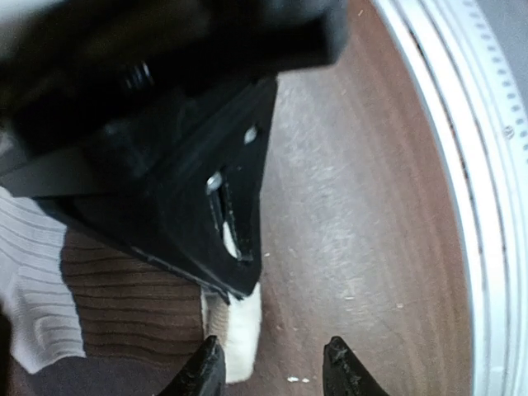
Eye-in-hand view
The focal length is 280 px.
Lateral offset, tool tip to the metal rail @ [487, 181]?
A. 14.6 centimetres to the right
B. 14.6 centimetres to the left
-> A. 14.6 centimetres to the right
Need depth of the metal rail @ [487, 181] from the camera.
A. 15.1 centimetres
B. 9.2 centimetres
C. 5.6 centimetres
D. 3.4 centimetres
-> A. 15.1 centimetres
